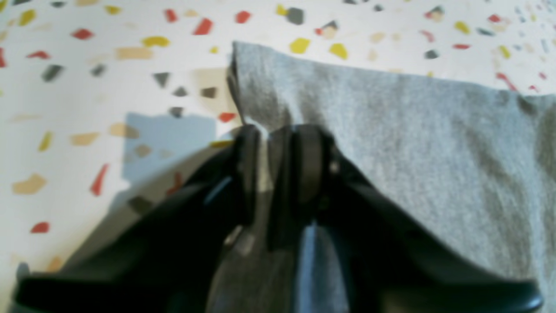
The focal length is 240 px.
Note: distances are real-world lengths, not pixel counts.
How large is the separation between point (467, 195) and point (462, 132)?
1.60 inches

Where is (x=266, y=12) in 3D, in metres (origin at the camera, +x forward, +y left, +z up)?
(0.160, 0.011, 0.100)

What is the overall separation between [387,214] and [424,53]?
166 mm

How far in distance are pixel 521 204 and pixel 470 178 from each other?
32 millimetres

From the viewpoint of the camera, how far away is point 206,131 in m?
0.124

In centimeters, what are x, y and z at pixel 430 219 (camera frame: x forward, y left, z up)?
(13.2, -8.3, -3.4)

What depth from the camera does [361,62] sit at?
0.163 meters

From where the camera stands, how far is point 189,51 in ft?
0.451

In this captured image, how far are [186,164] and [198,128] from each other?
2.0 cm

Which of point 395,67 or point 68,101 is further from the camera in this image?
point 395,67

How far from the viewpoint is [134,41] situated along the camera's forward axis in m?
0.133

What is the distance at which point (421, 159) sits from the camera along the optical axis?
14.1 centimetres

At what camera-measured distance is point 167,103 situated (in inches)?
4.93

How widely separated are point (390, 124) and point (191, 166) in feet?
0.386

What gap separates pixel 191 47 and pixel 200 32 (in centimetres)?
1.3

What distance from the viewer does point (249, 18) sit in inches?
6.12

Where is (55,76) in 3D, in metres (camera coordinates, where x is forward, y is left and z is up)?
(0.119, 0.117, 0.042)

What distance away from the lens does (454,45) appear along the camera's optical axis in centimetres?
18.7

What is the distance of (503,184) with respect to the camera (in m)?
0.142
